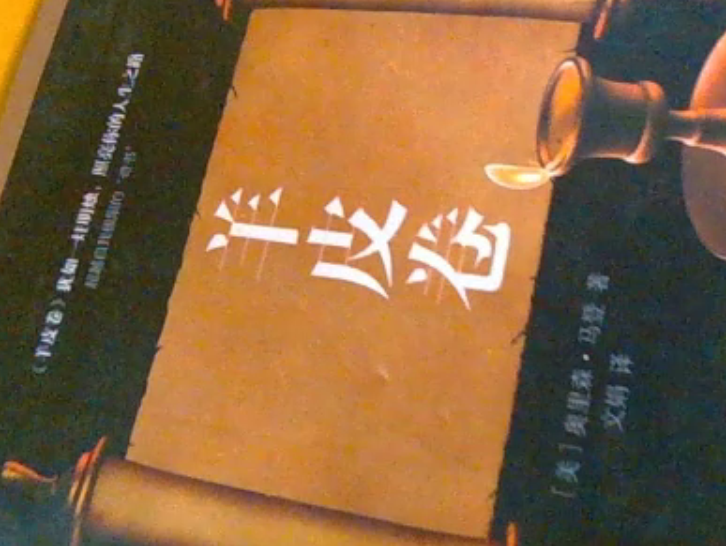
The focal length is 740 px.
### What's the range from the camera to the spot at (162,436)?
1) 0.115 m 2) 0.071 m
1

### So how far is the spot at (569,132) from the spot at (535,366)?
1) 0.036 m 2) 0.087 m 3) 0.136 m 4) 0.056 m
1

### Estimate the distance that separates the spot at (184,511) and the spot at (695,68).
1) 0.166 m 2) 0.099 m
2

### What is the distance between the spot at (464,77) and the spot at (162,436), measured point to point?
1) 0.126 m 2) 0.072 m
2

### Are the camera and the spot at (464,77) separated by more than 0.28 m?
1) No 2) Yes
1

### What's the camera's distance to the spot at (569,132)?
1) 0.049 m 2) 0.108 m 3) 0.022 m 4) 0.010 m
2

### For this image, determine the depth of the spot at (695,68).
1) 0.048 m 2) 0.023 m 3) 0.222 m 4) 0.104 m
4

